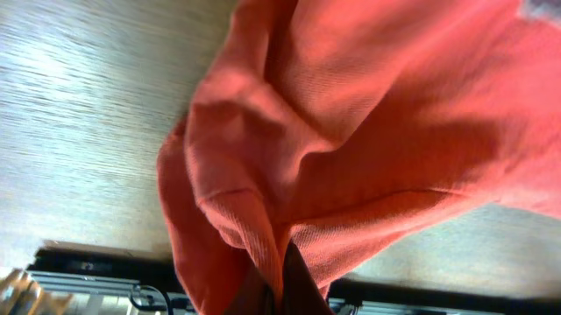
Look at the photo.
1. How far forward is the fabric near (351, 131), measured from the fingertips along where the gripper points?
70 mm or so.
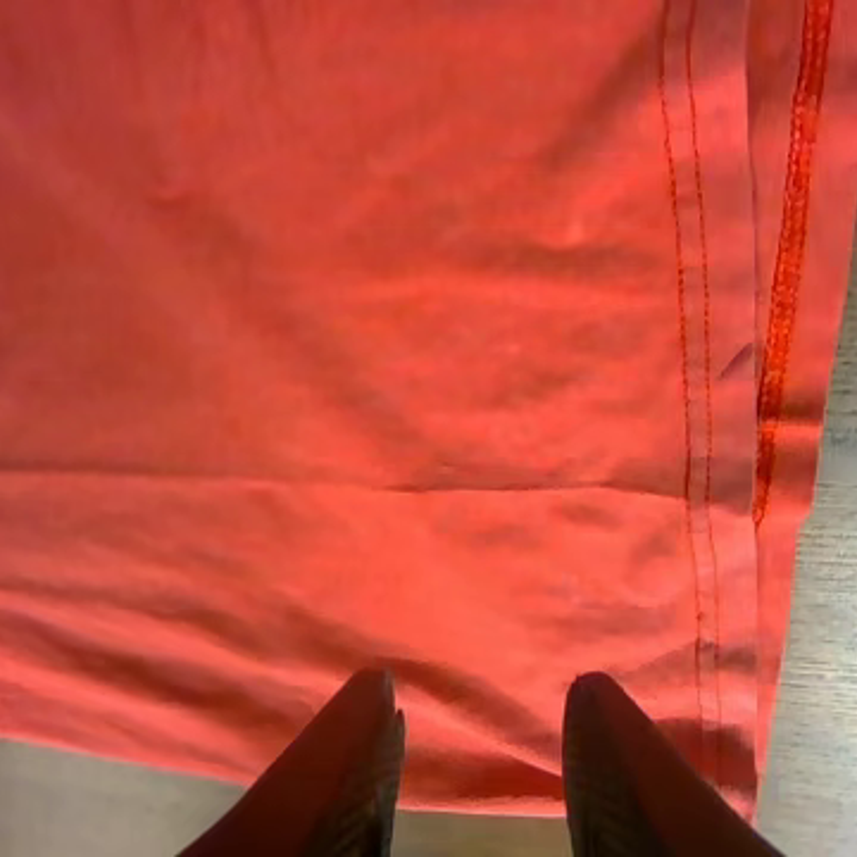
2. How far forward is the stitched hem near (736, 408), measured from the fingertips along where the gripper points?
131 mm or so.
